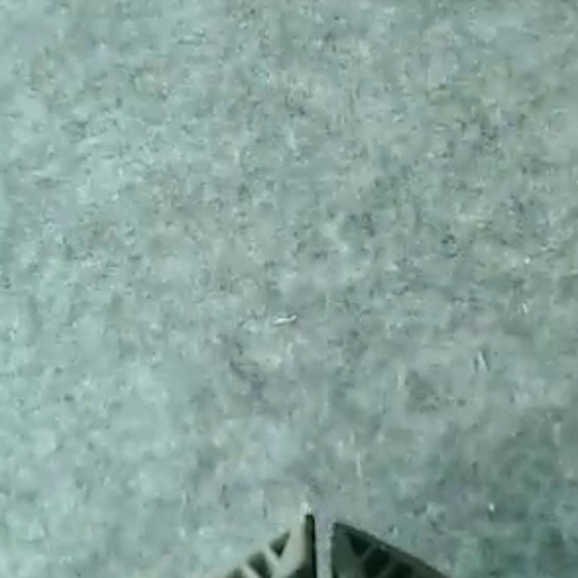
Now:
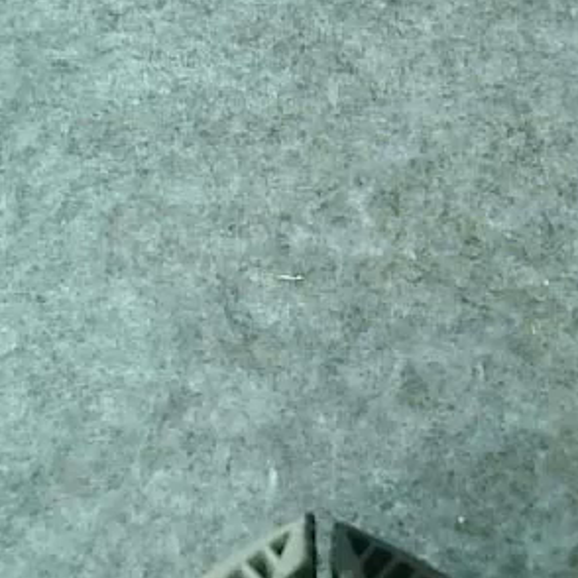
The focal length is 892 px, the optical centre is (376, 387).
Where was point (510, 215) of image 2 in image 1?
[480, 205]
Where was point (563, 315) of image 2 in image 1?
[551, 287]
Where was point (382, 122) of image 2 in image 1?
[341, 152]
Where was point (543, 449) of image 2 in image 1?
[558, 420]
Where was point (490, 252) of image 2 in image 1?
[467, 246]
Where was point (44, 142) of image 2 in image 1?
[43, 256]
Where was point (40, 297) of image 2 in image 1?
[68, 397]
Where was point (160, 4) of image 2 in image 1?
[119, 103]
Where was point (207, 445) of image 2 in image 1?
[243, 494]
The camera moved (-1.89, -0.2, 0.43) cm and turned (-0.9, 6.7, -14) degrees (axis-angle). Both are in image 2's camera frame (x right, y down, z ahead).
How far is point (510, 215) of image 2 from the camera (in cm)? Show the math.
Same point in image 1: (480, 205)
Lens distortion: small
Without the rotation = (480, 205) rotated by (0.9, -6.7, 14) degrees = (419, 210)
Shift in x = 419 − 510 = -91 px
Pixels from centre = 419 − 376 = 43 px
Depth = (focal length × move right − pixels from centre × move ahead) ÷ shift = (892 × (-1.89) − 43 × 0.43) ÷ (-91) = (-1685.88 − 18.49) ÷ (-91) = -1704.37 ÷ (-91) = 18.7 cm
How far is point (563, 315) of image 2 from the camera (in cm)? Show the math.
Same point in image 1: (551, 287)
Lens distortion: small
Without the rotation = (551, 287) rotated by (0.9, -6.7, 14) degrees = (466, 307)
Shift in x = 466 − 563 = -97 px
Pixels from centre = 466 − 376 = 90 px
Depth = (focal length × move right − pixels from centre × move ahead) ÷ shift = (892 × (-1.89) − 90 × 0.43) ÷ (-97) = (-1685.88 − 38.7) ÷ (-97) = -1724.58 ÷ (-97) = 17.8 cm
